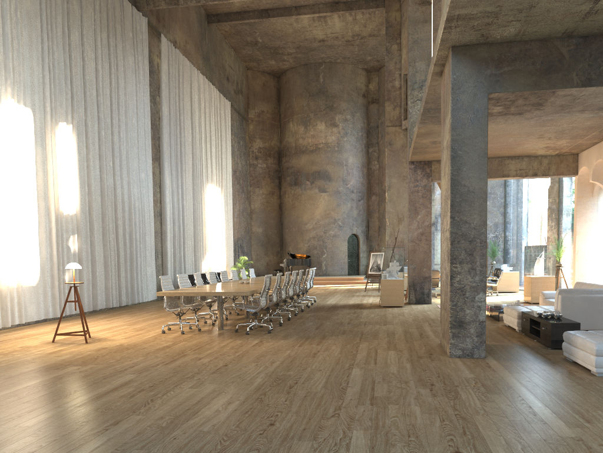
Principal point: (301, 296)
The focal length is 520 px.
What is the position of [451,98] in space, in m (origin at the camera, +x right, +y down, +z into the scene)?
(1.86, -2.44, 6.38)

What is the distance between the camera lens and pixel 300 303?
586 inches

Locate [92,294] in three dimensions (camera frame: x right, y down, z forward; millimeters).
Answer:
(-5217, -64, 12932)

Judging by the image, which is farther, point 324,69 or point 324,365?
point 324,69

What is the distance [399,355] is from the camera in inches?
268

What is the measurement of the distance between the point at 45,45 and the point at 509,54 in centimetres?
961

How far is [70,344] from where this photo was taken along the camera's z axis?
813 centimetres

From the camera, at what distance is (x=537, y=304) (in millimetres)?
13705

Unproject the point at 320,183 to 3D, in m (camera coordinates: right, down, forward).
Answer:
(1.02, -6.06, 27.69)

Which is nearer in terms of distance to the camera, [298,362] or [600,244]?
[298,362]

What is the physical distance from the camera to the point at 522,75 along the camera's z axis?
624cm

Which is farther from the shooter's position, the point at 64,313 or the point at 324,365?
the point at 64,313

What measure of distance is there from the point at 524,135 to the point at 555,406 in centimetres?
842

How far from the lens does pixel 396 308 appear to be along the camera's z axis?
43.2 ft

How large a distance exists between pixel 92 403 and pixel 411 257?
10.8m

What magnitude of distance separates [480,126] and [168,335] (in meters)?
5.87

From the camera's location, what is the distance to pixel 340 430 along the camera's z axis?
3874 millimetres

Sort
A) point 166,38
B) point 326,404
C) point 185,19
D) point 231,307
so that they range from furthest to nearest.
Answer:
point 185,19
point 166,38
point 231,307
point 326,404

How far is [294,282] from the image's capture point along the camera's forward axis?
12.0 m

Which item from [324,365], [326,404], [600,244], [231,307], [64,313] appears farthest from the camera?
[600,244]

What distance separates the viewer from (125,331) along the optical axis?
9.53 meters

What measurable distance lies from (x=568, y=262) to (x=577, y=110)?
63.2 ft

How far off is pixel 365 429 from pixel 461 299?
322cm
